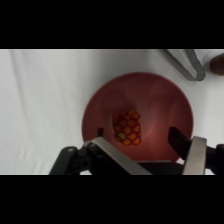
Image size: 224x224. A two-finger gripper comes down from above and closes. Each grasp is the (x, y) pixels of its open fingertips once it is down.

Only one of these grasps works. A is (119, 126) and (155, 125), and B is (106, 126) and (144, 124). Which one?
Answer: B

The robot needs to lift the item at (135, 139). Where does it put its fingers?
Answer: [[107, 125], [143, 122]]

